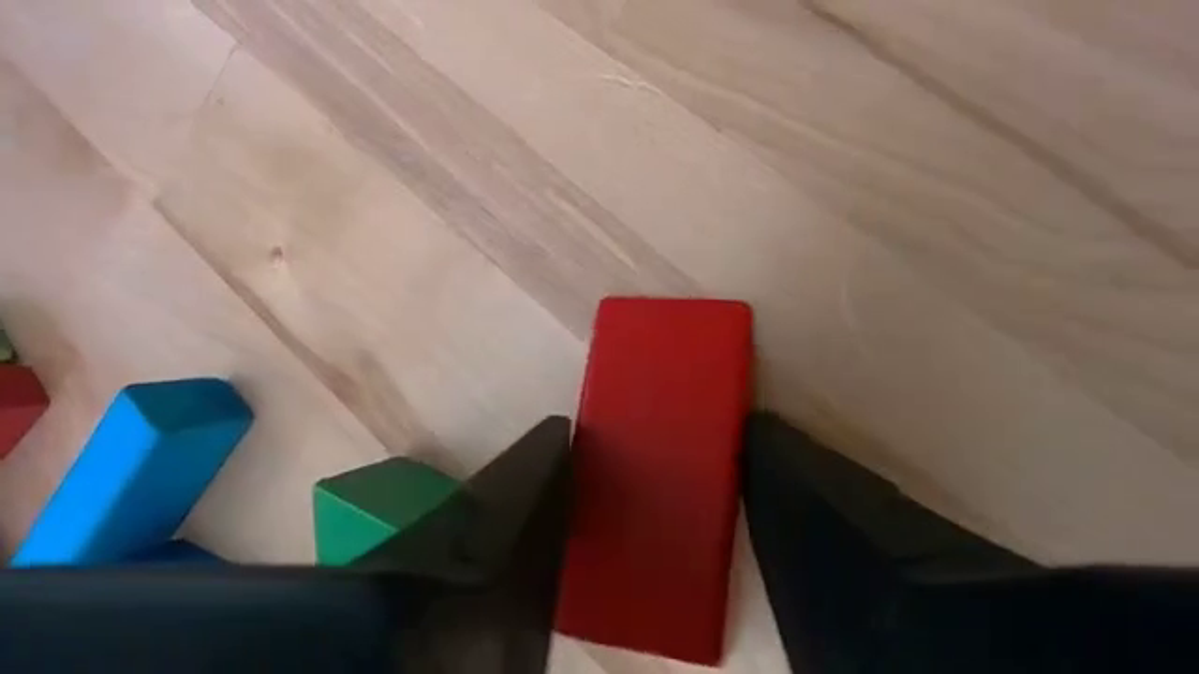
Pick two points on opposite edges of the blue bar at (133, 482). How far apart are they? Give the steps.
True size ≈ 2.4 cm
Endpoints: (85, 449), (183, 517)
Apparent size = sqrt((183 - 85)^2 + (517 - 449)^2) = 119 px
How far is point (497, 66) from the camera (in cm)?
10.6
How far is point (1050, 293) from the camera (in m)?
0.083
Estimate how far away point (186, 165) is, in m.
0.128
